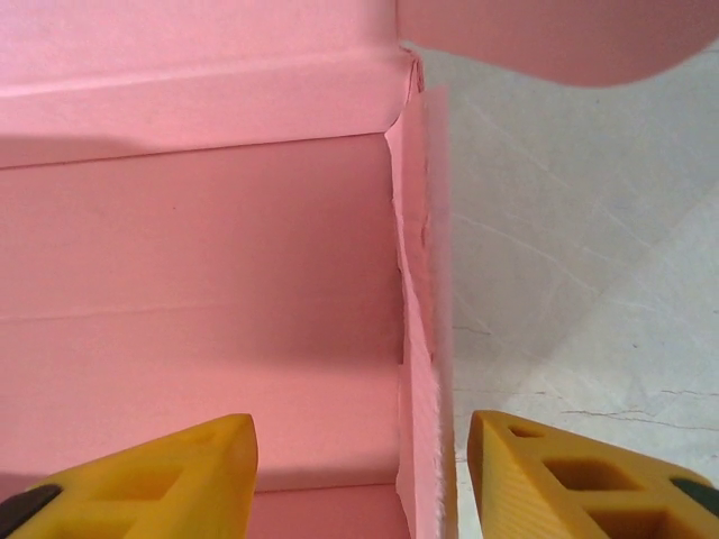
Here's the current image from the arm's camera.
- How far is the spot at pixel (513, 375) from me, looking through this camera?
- 12.4 cm
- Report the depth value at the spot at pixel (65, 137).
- 10.1 cm
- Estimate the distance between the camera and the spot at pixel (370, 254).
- 12.0 cm
